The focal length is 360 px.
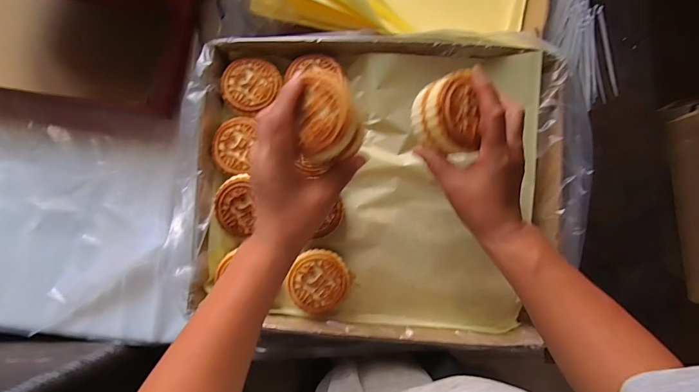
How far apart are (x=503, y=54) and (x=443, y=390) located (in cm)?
38.7

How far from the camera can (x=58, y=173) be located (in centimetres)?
59.5

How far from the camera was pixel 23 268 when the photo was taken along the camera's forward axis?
58.3cm

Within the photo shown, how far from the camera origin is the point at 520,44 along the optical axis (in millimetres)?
448

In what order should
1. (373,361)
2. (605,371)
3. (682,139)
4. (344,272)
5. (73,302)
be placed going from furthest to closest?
(682,139)
(73,302)
(373,361)
(344,272)
(605,371)

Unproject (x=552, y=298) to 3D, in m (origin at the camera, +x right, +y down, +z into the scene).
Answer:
(0.180, 0.091, 0.318)

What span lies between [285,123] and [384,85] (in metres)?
0.205

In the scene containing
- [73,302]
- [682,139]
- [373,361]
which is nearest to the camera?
[373,361]

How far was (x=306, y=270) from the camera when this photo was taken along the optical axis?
446 millimetres

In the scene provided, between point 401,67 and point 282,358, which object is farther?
point 282,358

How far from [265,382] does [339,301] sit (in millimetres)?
443

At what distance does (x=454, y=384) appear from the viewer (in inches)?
11.32

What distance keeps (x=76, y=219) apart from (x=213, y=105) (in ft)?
1.087

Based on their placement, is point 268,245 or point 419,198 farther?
point 419,198

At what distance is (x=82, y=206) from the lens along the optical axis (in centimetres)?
58.4

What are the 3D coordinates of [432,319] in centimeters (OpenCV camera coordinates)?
(10.6, 15.9, 46.2)

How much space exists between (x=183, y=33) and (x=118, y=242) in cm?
35.5

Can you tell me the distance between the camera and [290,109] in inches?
12.14

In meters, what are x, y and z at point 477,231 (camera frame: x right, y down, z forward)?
(0.127, 0.035, 0.354)

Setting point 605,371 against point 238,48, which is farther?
point 238,48

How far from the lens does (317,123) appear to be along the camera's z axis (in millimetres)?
310

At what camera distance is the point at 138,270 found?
574 mm

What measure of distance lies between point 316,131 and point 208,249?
0.779ft
